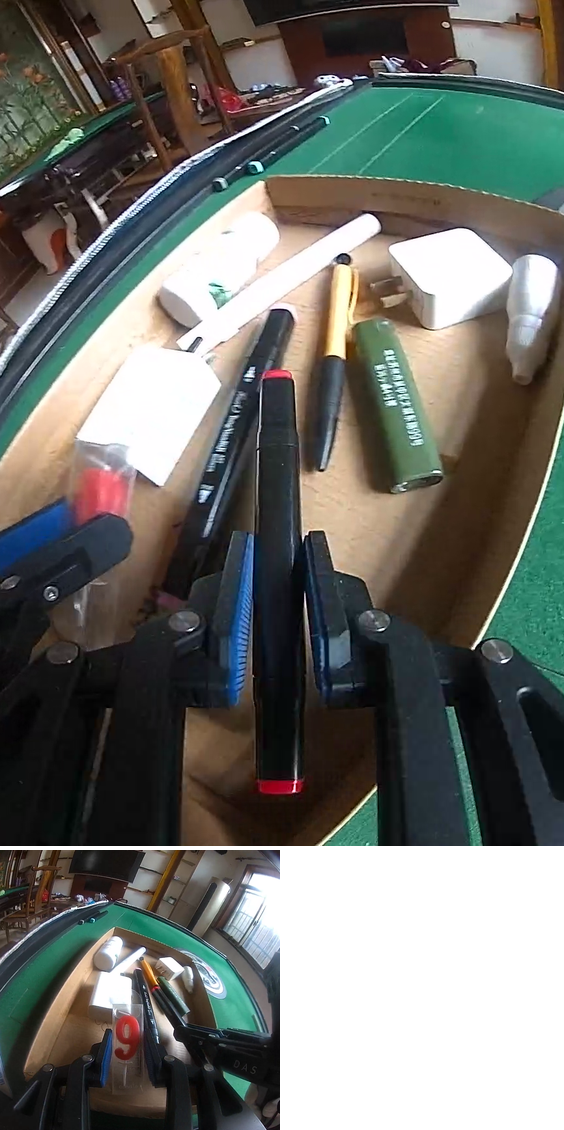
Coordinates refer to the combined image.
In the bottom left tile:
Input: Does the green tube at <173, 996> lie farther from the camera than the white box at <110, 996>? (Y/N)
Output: Y
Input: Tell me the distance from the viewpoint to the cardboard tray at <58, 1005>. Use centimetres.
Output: That's 10.8 centimetres.
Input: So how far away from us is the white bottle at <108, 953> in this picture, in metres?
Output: Depth: 0.185 metres.
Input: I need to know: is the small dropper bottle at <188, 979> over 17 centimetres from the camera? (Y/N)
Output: Y
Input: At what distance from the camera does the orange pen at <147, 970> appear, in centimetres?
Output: Close to 23.7 centimetres.
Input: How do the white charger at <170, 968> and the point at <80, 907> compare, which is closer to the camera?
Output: The white charger at <170, 968> is nearer the lens.
